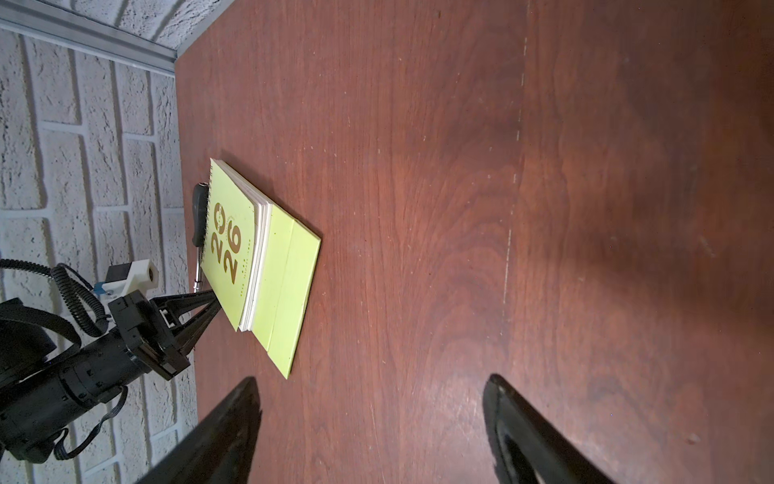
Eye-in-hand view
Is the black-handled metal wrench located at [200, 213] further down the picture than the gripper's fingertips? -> no
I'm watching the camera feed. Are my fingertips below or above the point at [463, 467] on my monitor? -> above
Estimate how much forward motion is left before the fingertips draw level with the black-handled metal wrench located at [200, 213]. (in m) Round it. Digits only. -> 0.28
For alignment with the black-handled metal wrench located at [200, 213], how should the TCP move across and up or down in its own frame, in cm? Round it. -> 24 left, 5 down
